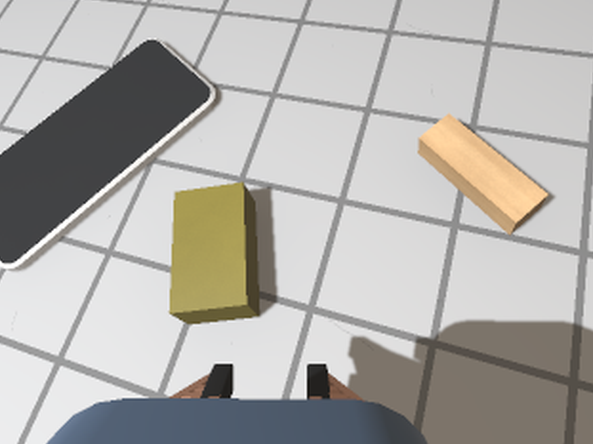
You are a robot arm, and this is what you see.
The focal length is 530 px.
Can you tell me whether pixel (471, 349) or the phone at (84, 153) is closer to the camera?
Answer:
Pixel (471, 349).
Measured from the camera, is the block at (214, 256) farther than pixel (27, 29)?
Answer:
Nope.
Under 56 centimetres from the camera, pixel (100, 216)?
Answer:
Yep.
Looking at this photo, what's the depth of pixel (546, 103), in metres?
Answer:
0.266 metres.
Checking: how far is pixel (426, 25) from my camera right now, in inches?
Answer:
11.7 inches.
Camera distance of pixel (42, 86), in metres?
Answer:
0.329 metres.
